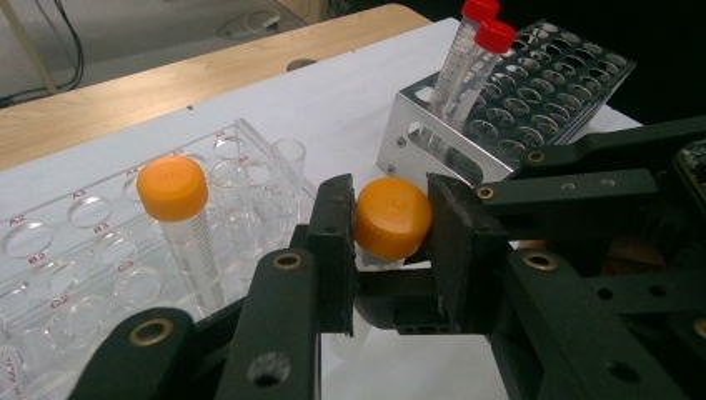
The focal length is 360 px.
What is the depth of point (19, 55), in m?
1.411
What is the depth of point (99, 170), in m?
0.264
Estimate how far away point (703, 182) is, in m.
0.095
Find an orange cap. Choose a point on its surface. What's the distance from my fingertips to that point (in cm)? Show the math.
Where the fingertips would meet: at (383, 224), depth ≈ 11.4 cm
Orange cap: at (393, 217), depth ≈ 10.1 cm
Ahead = object depth - fingertip depth = 10.1 - 11.4 = -1.3 cm
Right of the fingertips ≈ 0.2 cm
Down from the fingertips ≈ -0.3 cm
Straight-line distance = √(ahead² + right² + down²) = √((-1.3)² + 0.2² + (-0.3)²) = 1.3 cm
